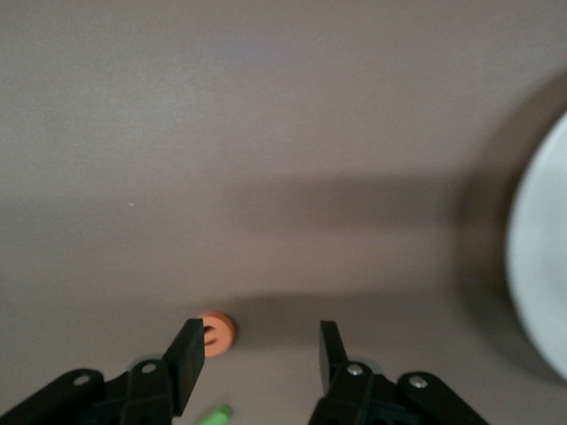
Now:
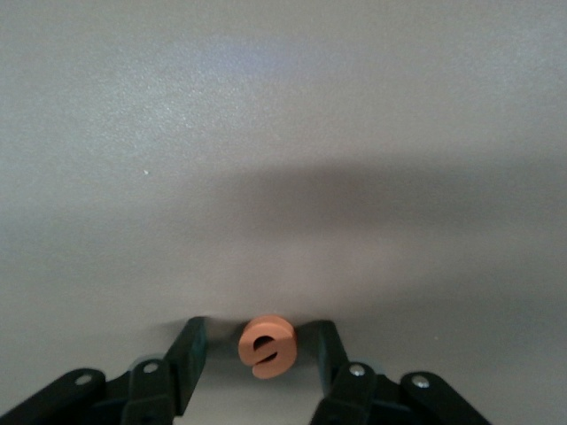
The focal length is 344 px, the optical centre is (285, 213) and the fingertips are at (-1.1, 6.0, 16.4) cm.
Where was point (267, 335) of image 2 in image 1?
[211, 325]
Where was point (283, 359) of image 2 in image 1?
[220, 344]
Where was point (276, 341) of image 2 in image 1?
[217, 330]
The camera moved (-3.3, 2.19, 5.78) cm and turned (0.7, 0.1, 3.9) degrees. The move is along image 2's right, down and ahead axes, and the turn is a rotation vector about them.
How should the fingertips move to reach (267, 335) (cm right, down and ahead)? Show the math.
Same point in image 1: (211, 325)
Lens distortion: small
With the camera's turn undone = (211, 325) rotated by (-0.7, -0.1, -3.9) degrees = (218, 335)
Shift in x = 218 - 267 = -49 px
Pixels from centre = 218 - 285 = -67 px
Depth = (focal length × move right - pixels from centre × move ahead) / shift = (344 × (-3.3) - (-67) × 5.78) / (-49) = (-1135.2 - (-387.26)) / (-49) = -747.94 / (-49) = 15.3 cm
Right of the camera = (x - centre x) × depth / focal length = (267 - 285) × 15.3 / 344 = -0.8 cm
Down from the camera = (y - centre y) × depth / focal length = (335 - 213) × 15.3 / 344 = 5.4 cm
Offset = (right, down, depth) - fingertips = (-0.8, 5.4, 15.3) - (-1.1, 6.0, 16.4) = (0.3, -0.6, -1.1) cm
If I closed now, would that point be between the fingertips? yes
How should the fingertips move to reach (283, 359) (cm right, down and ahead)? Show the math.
Same point in image 1: (220, 344)
Lens distortion: small
With the camera's turn undone = (220, 344) rotated by (-0.7, -0.1, -3.9) degrees = (228, 353)
Shift in x = 228 - 283 = -55 px
Pixels from centre = 228 - 285 = -57 px
Depth = (focal length × move right - pixels from centre × move ahead) / shift = (344 × (-3.3) - (-57) × 5.78) / (-55) = (-1135.2 - (-329.46)) / (-55) = -805.74 / (-55) = 14.6 cm
Right of the camera = (x - centre x) × depth / focal length = (283 - 285) × 14.6 / 344 = -0.1 cm
Down from the camera = (y - centre y) × depth / focal length = (359 - 213) × 14.6 / 344 = 6.2 cm
Offset = (right, down, depth) - fingertips = (-0.1, 6.2, 14.6) - (-1.1, 6.0, 16.4) = (1.0, 0.2, -1.8) cm
If I closed now, would that point be between the fingertips? yes
